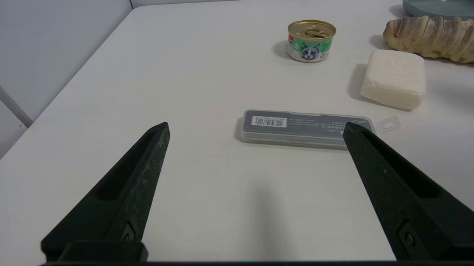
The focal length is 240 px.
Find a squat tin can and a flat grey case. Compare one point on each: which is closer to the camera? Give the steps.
Squat tin can: pixel (311, 41), depth ≈ 31.3 cm
Flat grey case: pixel (307, 128), depth ≈ 22.4 cm
Depths: 22.4 < 31.3
Answer: flat grey case
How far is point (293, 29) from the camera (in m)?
0.336
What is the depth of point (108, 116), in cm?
27.5
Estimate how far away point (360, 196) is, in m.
0.189
